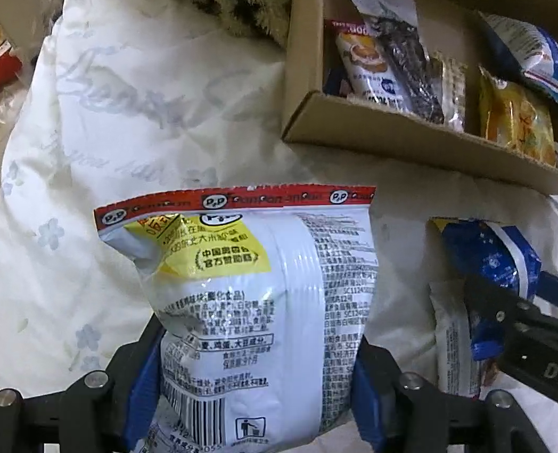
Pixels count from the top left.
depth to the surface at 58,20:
10.0 inches
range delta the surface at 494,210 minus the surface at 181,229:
5.3 inches
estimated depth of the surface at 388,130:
6.1 inches
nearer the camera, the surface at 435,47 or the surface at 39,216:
The surface at 39,216
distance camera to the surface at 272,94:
8.6 inches
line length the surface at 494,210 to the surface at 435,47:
5.8 inches
